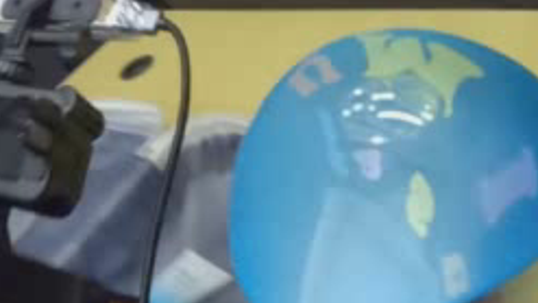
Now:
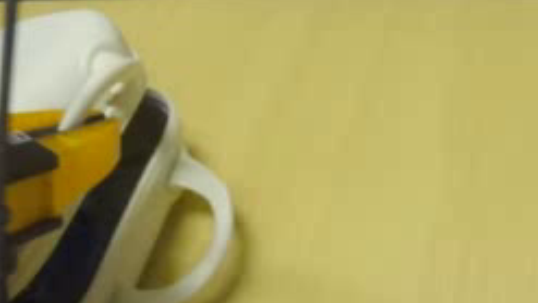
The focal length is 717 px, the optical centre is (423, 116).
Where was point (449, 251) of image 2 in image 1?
out of view
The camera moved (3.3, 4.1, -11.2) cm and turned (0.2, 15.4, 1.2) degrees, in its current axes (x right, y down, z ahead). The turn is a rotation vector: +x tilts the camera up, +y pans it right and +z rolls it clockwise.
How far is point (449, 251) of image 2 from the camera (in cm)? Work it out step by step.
Match in image 1: out of view, so can't triangulate
Depth ≈ 54.7 cm
